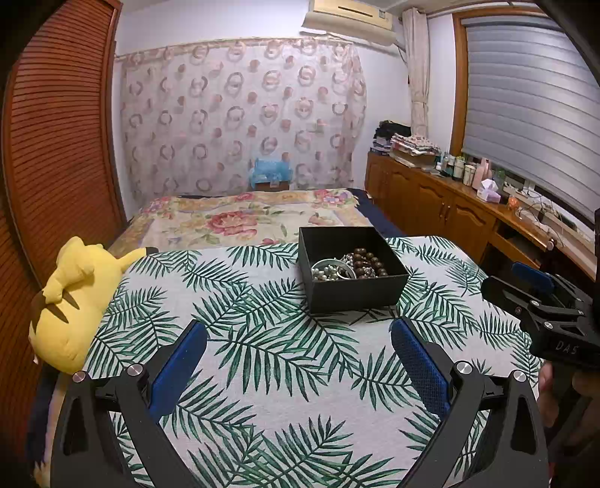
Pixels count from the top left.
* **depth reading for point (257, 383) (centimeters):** 20.7
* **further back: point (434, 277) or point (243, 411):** point (434, 277)
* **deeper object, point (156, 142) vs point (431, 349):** point (156, 142)
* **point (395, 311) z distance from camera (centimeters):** 29.3
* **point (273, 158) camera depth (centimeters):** 199.9
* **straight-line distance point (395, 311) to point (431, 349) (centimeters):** 23.5
